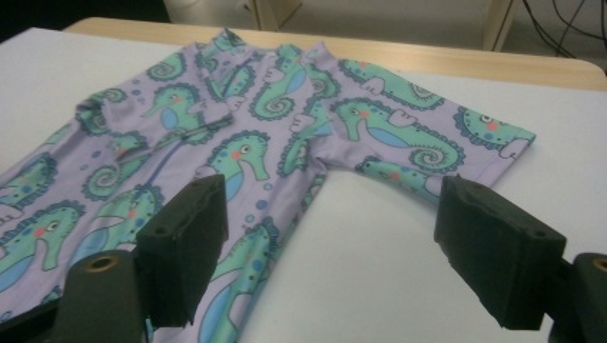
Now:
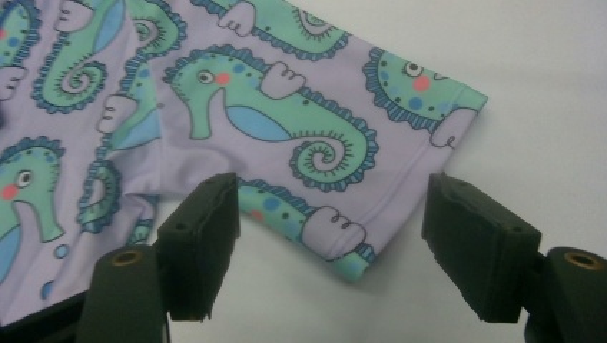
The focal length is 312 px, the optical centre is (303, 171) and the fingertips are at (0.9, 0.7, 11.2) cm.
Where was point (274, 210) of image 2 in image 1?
[407, 172]
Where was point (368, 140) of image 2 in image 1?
[458, 152]
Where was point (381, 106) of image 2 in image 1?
[466, 136]
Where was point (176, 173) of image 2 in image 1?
[344, 152]
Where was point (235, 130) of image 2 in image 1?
[374, 139]
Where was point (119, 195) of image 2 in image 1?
[310, 158]
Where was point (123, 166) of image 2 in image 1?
[312, 144]
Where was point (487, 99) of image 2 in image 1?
[535, 136]
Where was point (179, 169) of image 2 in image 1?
[345, 151]
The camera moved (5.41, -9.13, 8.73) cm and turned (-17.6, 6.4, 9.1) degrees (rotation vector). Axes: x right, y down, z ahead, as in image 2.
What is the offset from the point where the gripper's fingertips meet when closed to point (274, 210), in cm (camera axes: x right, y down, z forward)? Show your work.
In image 1: (407, 172)
Lens distortion: small
Without the rotation = (407, 172) rotated by (17.6, -6.4, -9.1) degrees = (365, 60)
Shift in y = 60 - 210 = -150 px
Pixels from centre = 60 - 171 = -111 px
Depth = (focal length × move down - pixels from centre × move ahead) / shift = (312 × (-9.13) - (-111) × 8.73) / (-150) = (-2848.56 - (-969.03)) / (-150) = -1879.53 / (-150) = 12.5 cm
Right of the camera = (x - centre x) × depth / focal length = (274 - 303) × 12.5 / 312 = -1.2 cm
Down from the camera = (y - centre y) × depth / focal length = (210 - 171) × 12.5 / 312 = 1.6 cm
Offset = (right, down, depth) - fingertips = (-1.2, 1.6, 12.5) - (0.9, 0.7, 11.2) = (-2.1, 0.9, 1.3) cm
Would the fingertips close on that exact spot? maybe
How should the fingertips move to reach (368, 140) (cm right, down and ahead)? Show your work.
In image 1: (458, 152)
Lens distortion: small
Without the rotation = (458, 152) rotated by (17.6, -6.4, -9.1) degrees = (414, 31)
Shift in y = 31 - 140 = -109 px
Pixels from centre = 31 - 171 = -140 px
Depth = (focal length × move down - pixels from centre × move ahead) / shift = (312 × (-9.13) - (-140) × 8.73) / (-109) = (-2848.56 - (-1222.2)) / (-109) = -1626.36 / (-109) = 14.9 cm
Right of the camera = (x - centre x) × depth / focal length = (368 - 303) × 14.9 / 312 = 3.1 cm
Down from the camera = (y - centre y) × depth / focal length = (140 - 171) × 14.9 / 312 = -1.5 cm
Offset = (right, down, depth) - fingertips = (3.1, -1.5, 14.9) - (0.9, 0.7, 11.2) = (2.2, -2.2, 3.7) cm
Would the fingertips close on that exact spot? no
